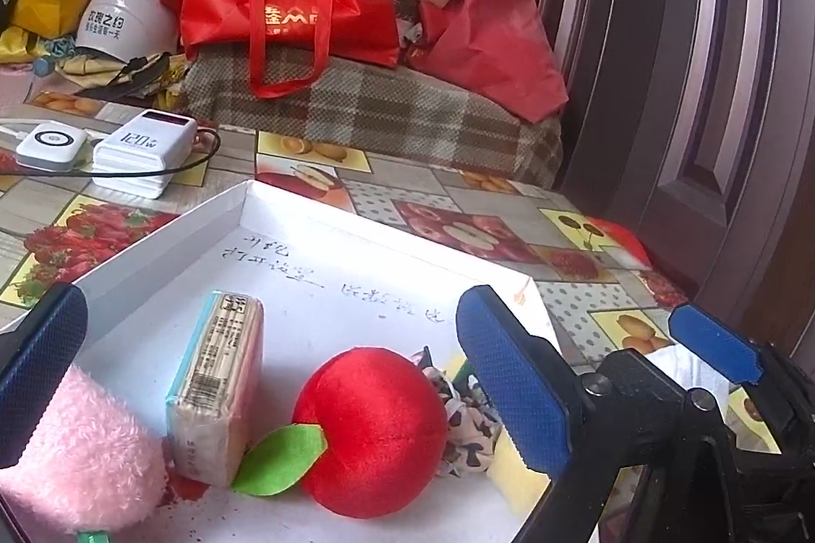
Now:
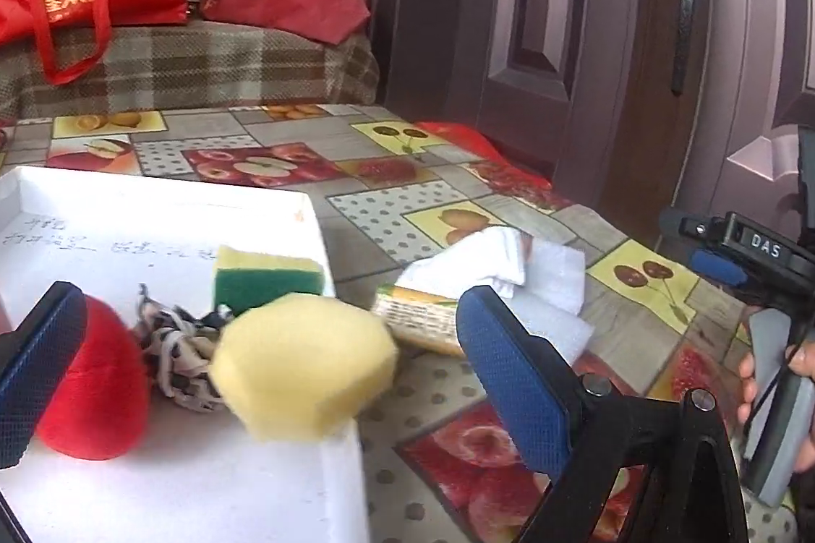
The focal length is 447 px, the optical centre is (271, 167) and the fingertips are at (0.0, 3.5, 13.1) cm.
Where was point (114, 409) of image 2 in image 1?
[413, 474]
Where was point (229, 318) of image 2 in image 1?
[478, 390]
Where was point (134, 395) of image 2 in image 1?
[433, 462]
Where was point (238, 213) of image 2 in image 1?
[464, 281]
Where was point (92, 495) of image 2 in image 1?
out of view
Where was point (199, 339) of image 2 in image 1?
[473, 410]
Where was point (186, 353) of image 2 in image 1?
[466, 424]
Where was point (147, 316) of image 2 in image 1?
[429, 379]
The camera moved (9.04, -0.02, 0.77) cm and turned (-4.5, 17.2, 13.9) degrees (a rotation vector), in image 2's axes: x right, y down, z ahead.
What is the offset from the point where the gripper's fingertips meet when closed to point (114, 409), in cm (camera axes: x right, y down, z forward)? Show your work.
Same point in image 1: (413, 474)
Lens distortion: too large to triangulate
Depth ≈ 13.5 cm
Right of the camera ≈ -5.6 cm
Down from the camera ≈ 8.6 cm
From the fingertips = (right, down, depth) − fingertips = (-5.6, 8.6, 13.5) − (0.0, 3.5, 13.1) = (-5.6, 5.1, 0.4) cm
Between the fingers? no
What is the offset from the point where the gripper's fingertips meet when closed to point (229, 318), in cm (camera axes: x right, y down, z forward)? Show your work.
Same point in image 1: (478, 390)
Lens distortion: too large to triangulate
Depth ≈ 22.5 cm
Right of the camera ≈ -2.2 cm
Down from the camera ≈ 7.9 cm
From the fingertips = (right, down, depth) − fingertips = (-2.2, 7.9, 22.5) − (0.0, 3.5, 13.1) = (-2.2, 4.4, 9.4) cm
Between the fingers? no
